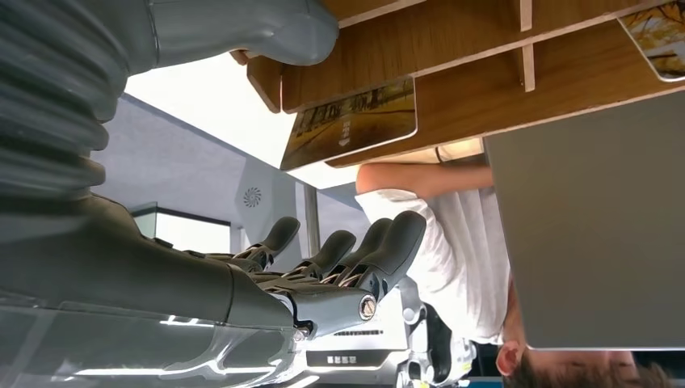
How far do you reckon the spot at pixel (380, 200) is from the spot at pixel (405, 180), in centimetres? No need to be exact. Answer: approx 5 cm
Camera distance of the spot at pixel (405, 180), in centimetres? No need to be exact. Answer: The depth is 49 cm.
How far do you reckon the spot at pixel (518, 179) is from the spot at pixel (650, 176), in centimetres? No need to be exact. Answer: Close to 7 cm.
